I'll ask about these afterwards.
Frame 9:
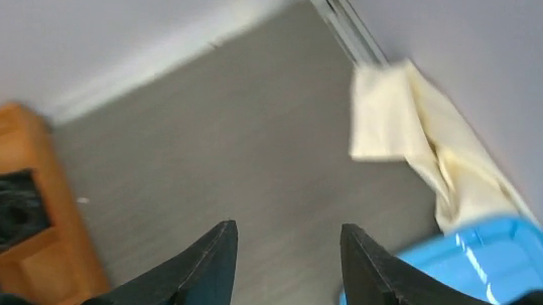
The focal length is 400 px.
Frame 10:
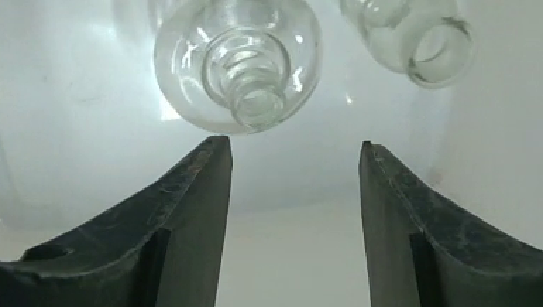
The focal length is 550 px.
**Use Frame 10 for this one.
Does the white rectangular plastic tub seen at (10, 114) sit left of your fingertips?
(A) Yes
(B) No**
A

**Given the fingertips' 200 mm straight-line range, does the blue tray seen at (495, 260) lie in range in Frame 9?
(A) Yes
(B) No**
B

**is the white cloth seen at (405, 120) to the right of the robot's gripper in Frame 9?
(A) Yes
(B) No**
A

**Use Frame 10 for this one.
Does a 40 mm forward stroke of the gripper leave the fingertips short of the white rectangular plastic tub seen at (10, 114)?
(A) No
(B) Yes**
B

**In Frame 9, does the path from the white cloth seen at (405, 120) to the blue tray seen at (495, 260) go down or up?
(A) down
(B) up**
A

